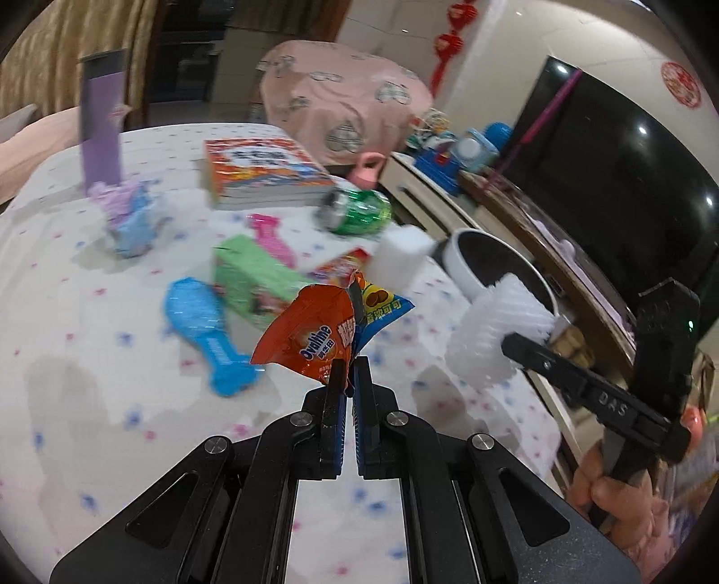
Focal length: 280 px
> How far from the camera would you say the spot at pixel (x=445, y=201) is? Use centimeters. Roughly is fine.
approximately 112 centimeters
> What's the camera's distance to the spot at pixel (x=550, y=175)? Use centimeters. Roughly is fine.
approximately 86 centimeters
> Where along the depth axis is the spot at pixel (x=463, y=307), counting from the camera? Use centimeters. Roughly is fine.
approximately 30 centimeters
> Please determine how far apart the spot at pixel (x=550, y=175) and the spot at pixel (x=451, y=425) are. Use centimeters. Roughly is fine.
approximately 119 centimeters
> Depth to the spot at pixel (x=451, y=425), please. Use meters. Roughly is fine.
approximately 0.20 meters
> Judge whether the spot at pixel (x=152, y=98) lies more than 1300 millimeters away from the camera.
yep
